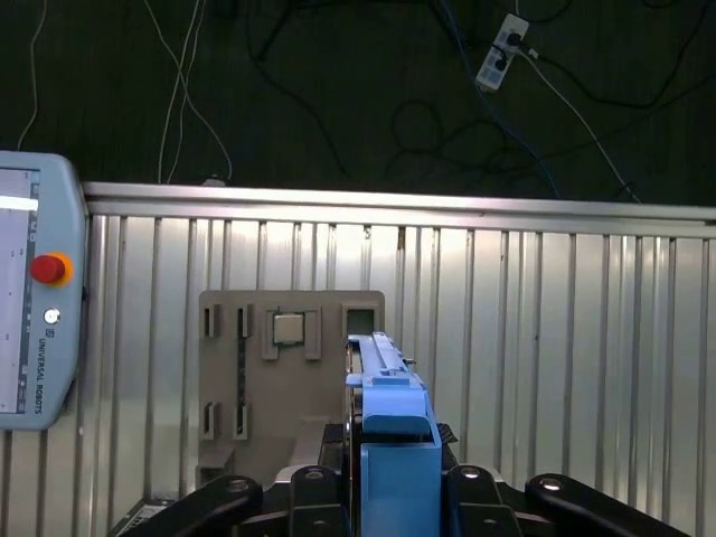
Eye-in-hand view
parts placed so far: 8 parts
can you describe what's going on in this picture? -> a black gripper is holding a blue part over a grey plastic fixture with a small square piece in it. a universal robots control tablet sits off to the left. past the table's edge there's a dark floor with loose cables and a white power strip.
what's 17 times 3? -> 51
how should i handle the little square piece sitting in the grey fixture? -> hold it gently by its edges and lift it straight up without touching its flat faces.
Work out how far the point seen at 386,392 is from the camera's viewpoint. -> 128 mm
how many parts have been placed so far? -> 8 parts
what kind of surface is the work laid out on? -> a ribbed silver metal table
